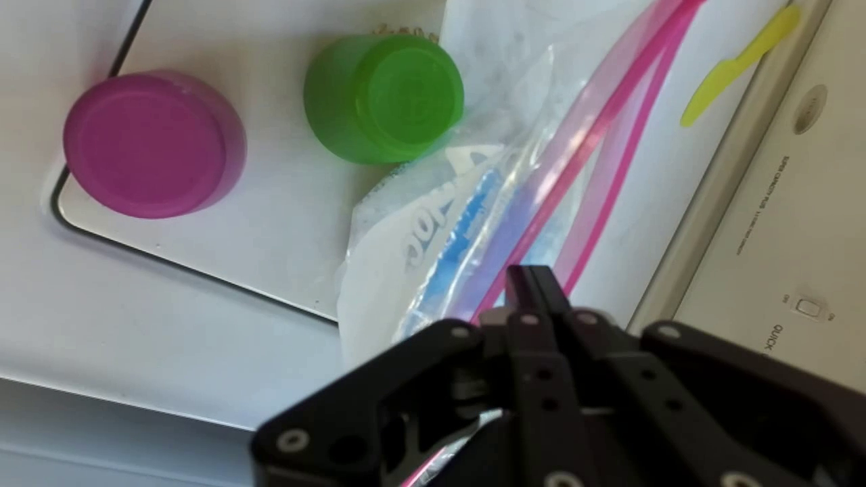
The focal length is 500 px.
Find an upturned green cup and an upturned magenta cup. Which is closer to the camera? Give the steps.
Upturned green cup: at (405, 98), depth ≈ 22.9 cm
Upturned magenta cup: at (156, 146), depth ≈ 19.6 cm
Compare the depths: 19.6 < 22.9
Answer: upturned magenta cup
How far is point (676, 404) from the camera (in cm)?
8.9
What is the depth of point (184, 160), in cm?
20.1
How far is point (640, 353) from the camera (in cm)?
10.5
